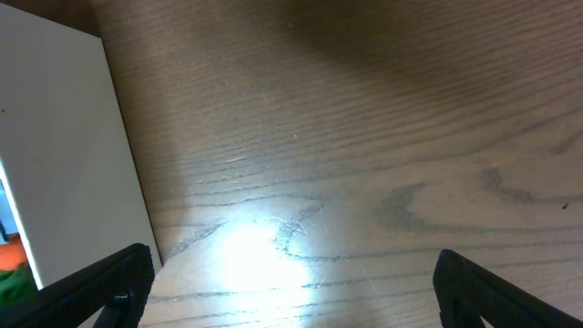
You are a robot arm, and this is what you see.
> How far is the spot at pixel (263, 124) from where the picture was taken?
About 0.222 m.
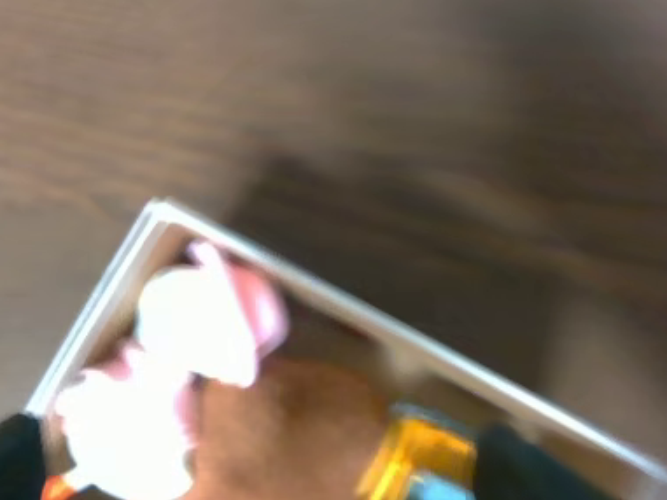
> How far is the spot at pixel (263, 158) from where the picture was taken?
About 0.303 m.
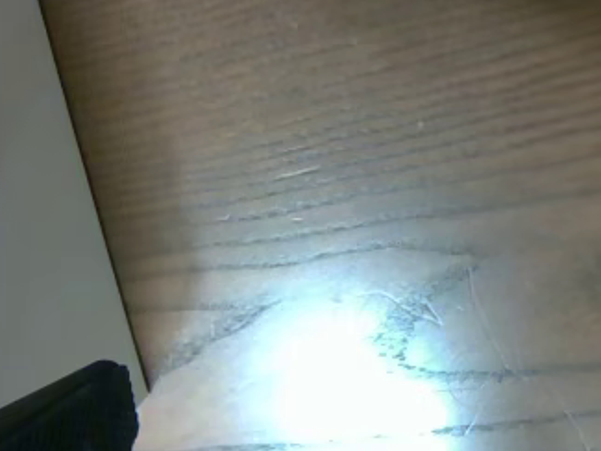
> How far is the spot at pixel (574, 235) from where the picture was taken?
About 0.211 m.
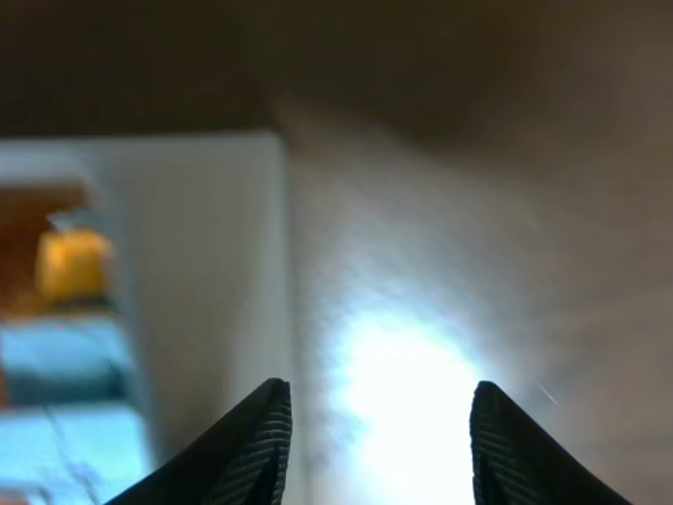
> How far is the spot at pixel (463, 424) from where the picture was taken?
About 0.182 m.
